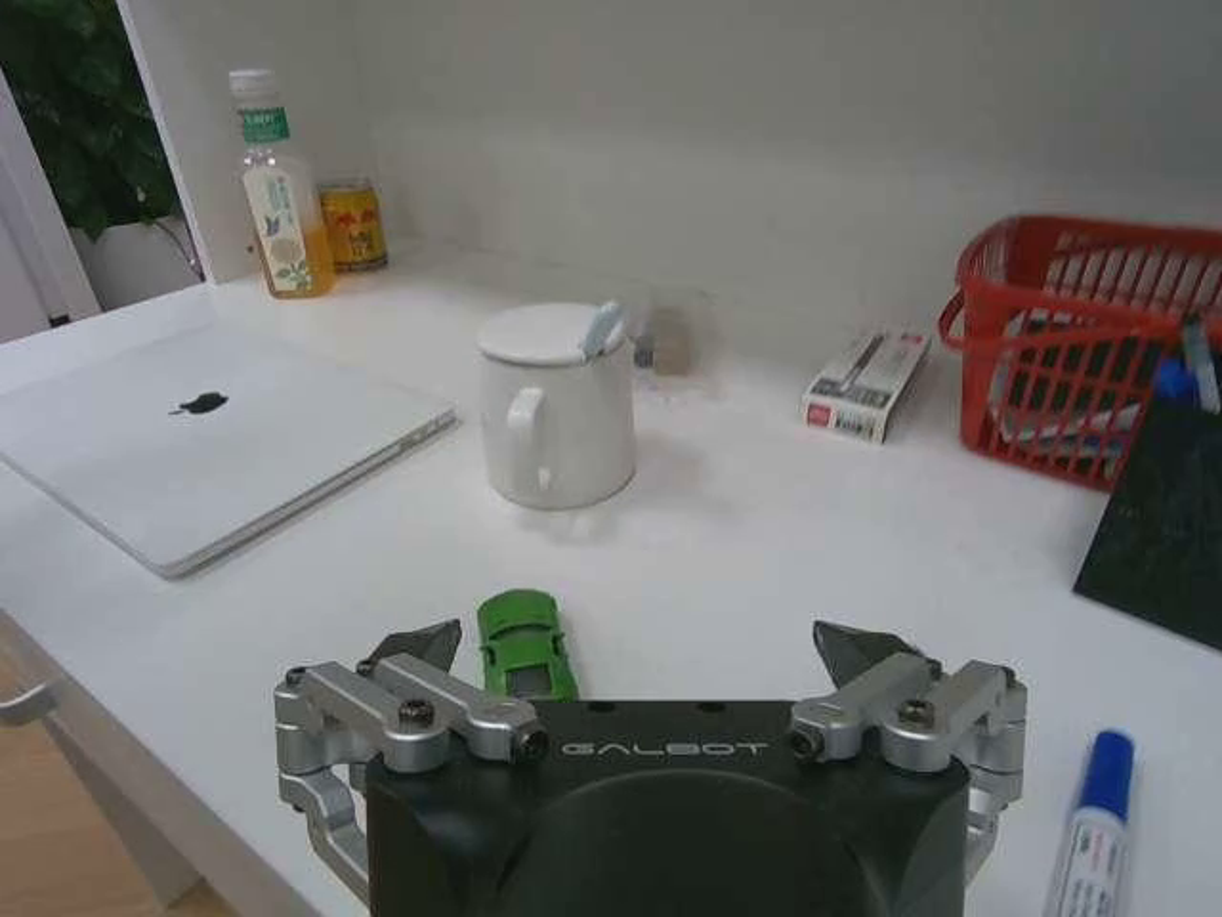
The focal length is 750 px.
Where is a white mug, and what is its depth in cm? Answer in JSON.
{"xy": [554, 402], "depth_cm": 39.9}
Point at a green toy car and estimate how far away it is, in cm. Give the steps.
Position in the image: (520, 619)
Edges: (481, 651), (561, 642)
Size in the image = sqrt((561 - 481)^2 + (651 - 642)^2) = 81 px
True size ≈ 3.4 cm
Distance = focal length * true size / size in the image = 750 * 3.4 / 81 = 31.5 cm
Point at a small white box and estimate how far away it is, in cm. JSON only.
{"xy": [850, 400], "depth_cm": 49.5}
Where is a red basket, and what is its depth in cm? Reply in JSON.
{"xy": [1072, 304], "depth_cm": 38.3}
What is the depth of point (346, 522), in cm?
43.2
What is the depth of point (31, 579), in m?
0.395
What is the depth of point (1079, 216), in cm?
51.0
